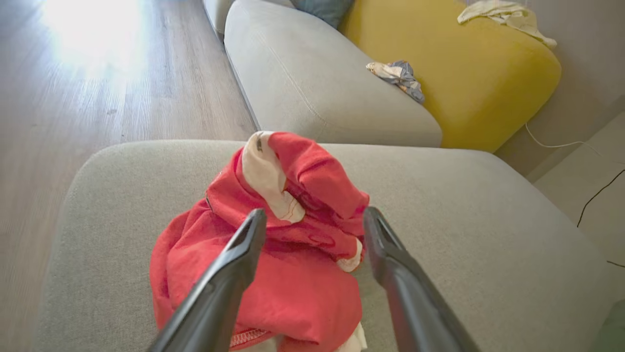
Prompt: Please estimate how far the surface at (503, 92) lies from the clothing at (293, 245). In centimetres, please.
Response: Approximately 88.4 centimetres.

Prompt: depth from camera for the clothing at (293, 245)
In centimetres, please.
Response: Approximately 22.3 centimetres.

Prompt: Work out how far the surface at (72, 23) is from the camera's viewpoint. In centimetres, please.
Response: Approximately 120.2 centimetres.

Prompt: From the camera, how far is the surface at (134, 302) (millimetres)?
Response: Approximately 210 millimetres.

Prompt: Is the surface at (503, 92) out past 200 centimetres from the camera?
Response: No.

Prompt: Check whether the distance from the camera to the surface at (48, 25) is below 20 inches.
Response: No.

